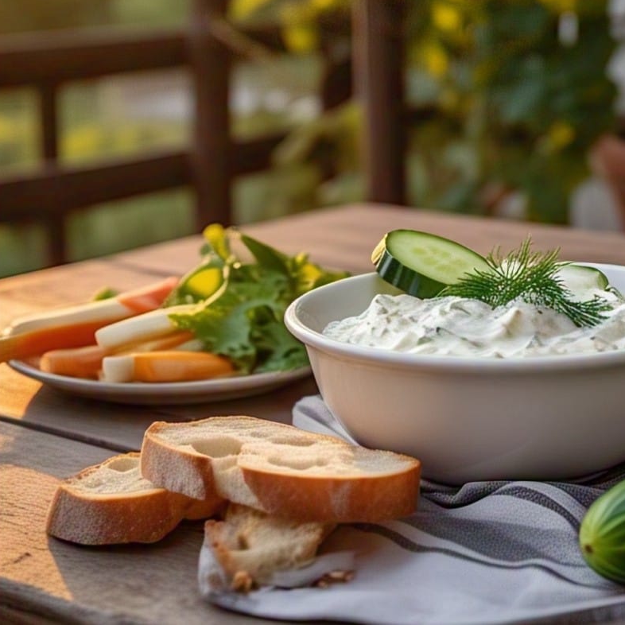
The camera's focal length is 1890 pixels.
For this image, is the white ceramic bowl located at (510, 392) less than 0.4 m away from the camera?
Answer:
no
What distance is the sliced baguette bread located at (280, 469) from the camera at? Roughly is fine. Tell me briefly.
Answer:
0.68 m from the camera.
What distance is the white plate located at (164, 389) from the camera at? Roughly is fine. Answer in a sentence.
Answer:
The white plate located at (164, 389) sits about 0.82 m away.
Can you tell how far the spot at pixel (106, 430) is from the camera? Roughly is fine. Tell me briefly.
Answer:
0.82 m, roughly.
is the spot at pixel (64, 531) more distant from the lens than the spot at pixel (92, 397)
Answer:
no
